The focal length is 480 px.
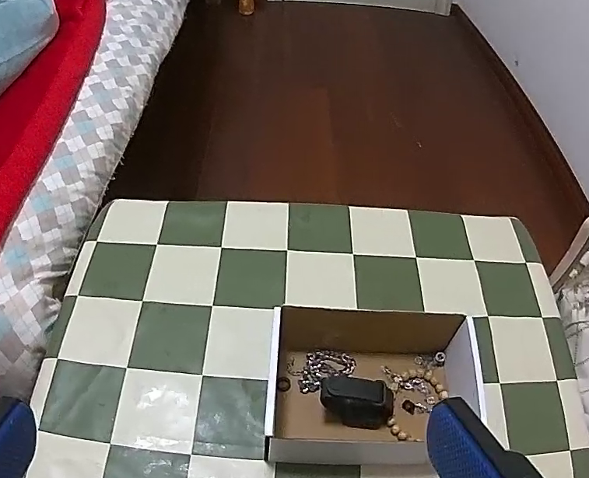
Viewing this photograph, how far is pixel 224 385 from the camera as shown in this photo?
0.433 meters

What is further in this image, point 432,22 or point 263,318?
point 432,22

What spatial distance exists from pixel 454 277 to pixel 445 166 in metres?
0.931

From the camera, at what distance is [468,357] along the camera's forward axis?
40.1 cm

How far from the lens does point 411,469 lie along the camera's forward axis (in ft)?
1.270

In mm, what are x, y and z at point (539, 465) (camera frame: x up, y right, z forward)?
(-215, 249, 388)

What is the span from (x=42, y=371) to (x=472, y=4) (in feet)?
7.463

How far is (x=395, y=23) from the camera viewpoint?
6.845 feet

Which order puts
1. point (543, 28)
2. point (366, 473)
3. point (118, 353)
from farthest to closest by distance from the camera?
point (543, 28)
point (118, 353)
point (366, 473)

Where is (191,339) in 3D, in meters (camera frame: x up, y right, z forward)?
(-0.101, -0.102, 0.463)

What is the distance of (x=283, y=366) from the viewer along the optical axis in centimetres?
44.9

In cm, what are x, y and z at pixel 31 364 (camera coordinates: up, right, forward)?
(-14.1, -29.2, 46.3)

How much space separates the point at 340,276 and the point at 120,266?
9.79 inches

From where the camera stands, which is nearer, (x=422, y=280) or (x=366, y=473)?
(x=366, y=473)

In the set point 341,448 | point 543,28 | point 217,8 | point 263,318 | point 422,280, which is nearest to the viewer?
point 341,448

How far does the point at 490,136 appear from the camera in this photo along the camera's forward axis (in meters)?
1.515

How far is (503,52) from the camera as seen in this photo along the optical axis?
172.4 centimetres

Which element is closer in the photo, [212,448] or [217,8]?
[212,448]

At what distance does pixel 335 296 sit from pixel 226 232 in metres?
0.151

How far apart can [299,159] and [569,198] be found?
845 mm

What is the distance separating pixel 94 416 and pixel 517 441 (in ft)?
1.354

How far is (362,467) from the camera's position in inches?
15.27

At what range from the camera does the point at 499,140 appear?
1511 millimetres
